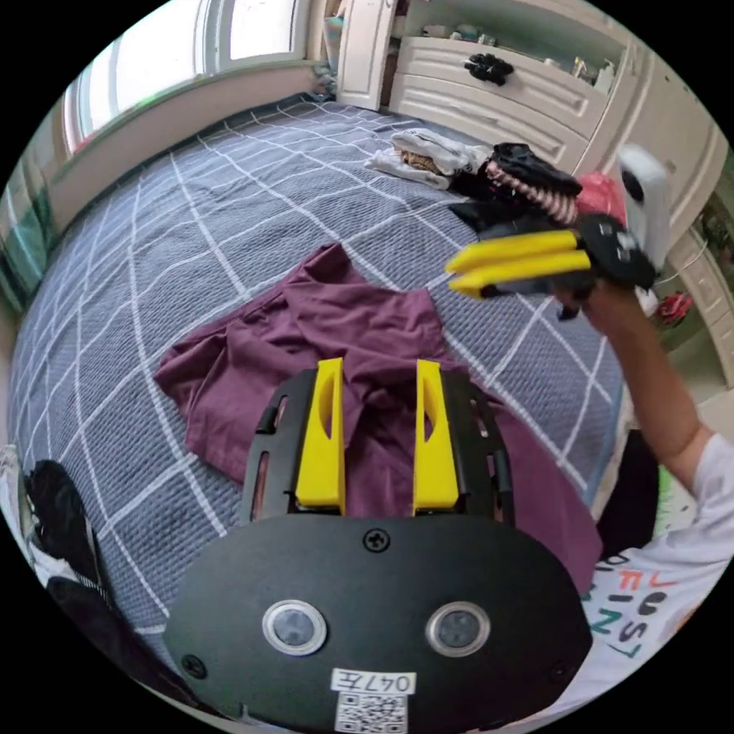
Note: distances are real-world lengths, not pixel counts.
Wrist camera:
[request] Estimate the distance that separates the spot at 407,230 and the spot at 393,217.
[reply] Around 4.6 cm
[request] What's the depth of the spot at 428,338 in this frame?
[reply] Around 29.3 cm
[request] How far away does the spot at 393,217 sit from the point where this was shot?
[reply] Around 39.2 cm
